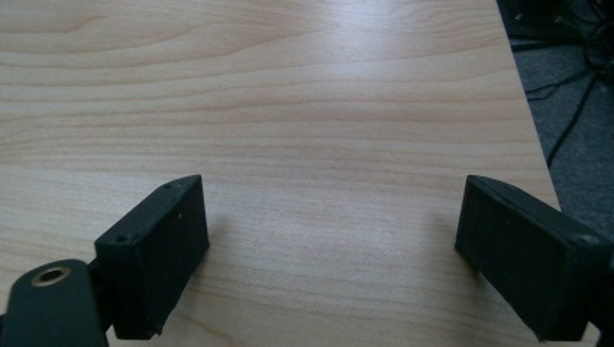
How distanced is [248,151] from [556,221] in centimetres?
9.4

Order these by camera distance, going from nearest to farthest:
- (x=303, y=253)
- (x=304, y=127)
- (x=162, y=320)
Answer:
(x=162, y=320)
(x=303, y=253)
(x=304, y=127)

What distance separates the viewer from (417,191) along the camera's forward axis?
0.112 metres

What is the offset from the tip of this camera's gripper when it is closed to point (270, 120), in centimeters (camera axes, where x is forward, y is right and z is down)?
(1.4, -2.3, -3.0)

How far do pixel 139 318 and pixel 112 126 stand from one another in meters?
0.088

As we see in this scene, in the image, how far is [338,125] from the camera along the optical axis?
0.125 metres

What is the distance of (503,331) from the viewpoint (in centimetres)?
9.1

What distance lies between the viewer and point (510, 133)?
0.406ft

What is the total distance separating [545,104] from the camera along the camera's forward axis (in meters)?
0.968

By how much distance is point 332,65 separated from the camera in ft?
0.460

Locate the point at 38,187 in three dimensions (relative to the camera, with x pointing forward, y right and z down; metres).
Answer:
(0.112, -0.096, 0.005)

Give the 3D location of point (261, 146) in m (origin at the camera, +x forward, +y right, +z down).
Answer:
(0.120, -0.017, -0.011)

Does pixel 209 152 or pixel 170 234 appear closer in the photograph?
pixel 170 234

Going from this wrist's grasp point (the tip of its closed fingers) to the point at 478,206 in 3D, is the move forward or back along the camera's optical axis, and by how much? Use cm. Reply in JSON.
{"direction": "back", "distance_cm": 3.1}

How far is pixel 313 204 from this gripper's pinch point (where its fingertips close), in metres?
0.007

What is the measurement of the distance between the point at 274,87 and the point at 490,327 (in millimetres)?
114

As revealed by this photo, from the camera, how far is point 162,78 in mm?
136

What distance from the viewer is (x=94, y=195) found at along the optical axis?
0.111 meters

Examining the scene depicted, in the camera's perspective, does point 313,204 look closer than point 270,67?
Yes

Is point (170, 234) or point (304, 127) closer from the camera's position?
point (170, 234)

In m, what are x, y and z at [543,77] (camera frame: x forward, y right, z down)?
(1.020, 0.780, -0.318)

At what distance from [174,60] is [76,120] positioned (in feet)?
0.156

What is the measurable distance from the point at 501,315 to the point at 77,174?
0.492ft

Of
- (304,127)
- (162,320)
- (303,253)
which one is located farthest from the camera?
(304,127)

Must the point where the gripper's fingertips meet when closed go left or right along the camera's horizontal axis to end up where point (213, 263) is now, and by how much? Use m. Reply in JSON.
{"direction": "left", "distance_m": 0.038}

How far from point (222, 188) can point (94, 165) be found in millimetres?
50

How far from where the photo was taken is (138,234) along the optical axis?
0.062 meters
